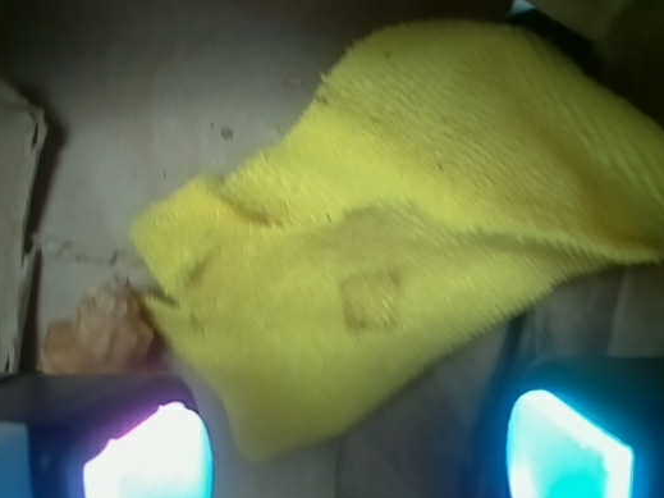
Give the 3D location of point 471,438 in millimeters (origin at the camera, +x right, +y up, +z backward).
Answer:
(47, -64, -138)

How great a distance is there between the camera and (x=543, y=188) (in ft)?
0.32

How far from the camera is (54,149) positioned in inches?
5.31

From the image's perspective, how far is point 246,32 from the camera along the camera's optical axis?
136mm

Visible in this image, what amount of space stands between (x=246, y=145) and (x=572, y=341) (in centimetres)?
12.2

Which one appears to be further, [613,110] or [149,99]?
[149,99]

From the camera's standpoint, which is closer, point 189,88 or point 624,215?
point 624,215

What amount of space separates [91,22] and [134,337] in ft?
0.33

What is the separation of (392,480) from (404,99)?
0.394 ft

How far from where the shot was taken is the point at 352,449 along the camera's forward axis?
137 millimetres

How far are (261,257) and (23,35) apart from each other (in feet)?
0.37

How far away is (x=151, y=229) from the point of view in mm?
129

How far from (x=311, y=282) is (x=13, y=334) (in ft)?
0.33

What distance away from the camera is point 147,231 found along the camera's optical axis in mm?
130

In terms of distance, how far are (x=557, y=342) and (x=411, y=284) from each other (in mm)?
56

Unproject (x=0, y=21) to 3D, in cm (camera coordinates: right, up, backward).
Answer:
(-10.9, 7.5, -12.8)

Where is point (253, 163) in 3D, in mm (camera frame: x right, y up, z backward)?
(-20, 22, -108)

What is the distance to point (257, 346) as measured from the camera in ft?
0.41

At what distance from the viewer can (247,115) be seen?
13.9 centimetres

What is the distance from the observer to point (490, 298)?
112 mm
